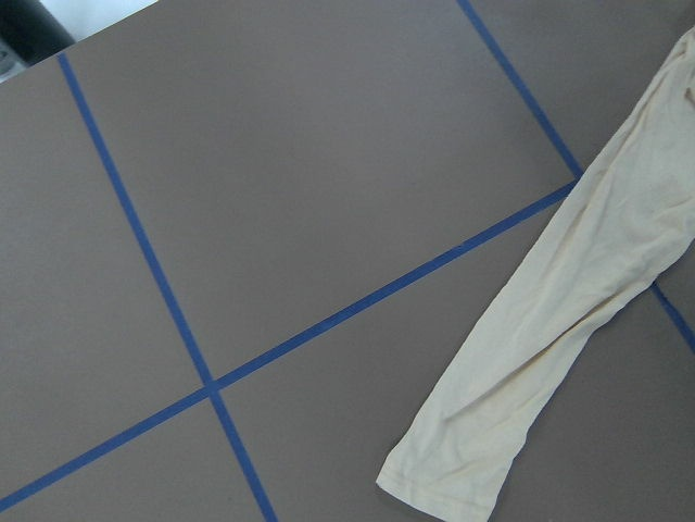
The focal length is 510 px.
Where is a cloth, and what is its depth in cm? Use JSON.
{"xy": [623, 225], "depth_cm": 47.0}
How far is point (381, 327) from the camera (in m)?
0.468
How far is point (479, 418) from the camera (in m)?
0.443
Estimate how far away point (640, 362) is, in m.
0.449
